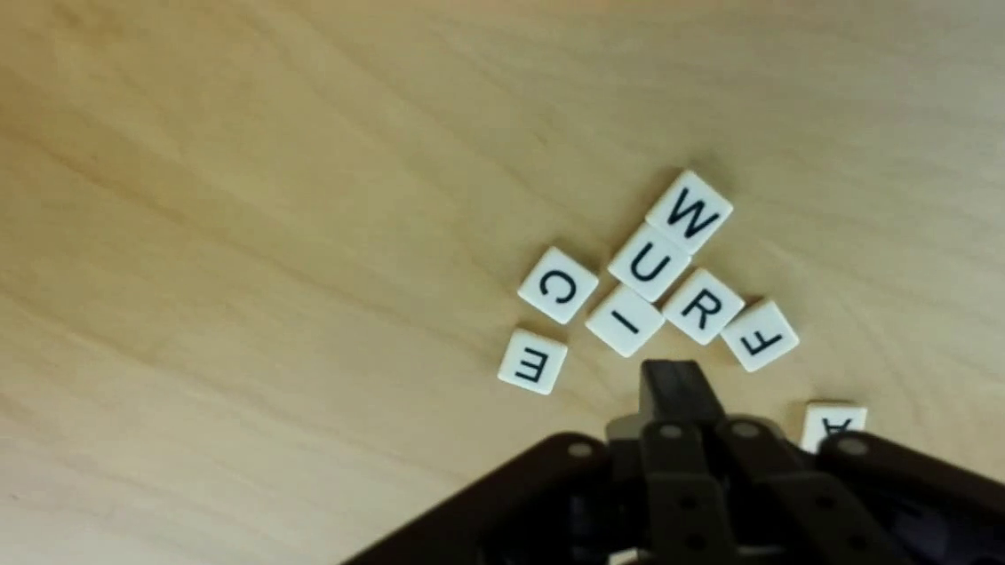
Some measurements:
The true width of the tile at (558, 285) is 19 mm.
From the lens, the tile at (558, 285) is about 199 mm away.
